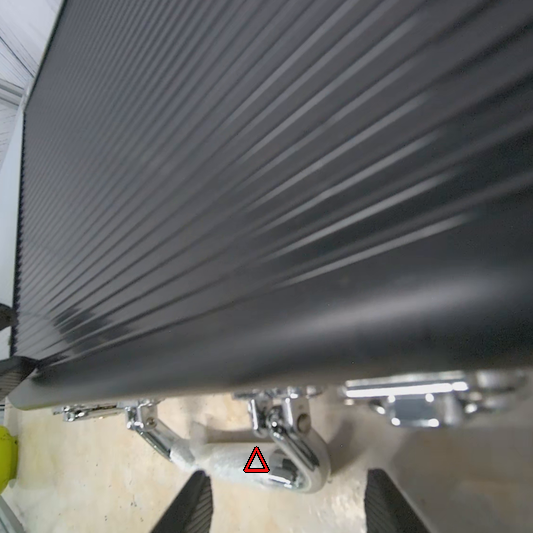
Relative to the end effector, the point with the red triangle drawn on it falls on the left.
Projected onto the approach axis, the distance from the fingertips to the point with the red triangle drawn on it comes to 22 millimeters.
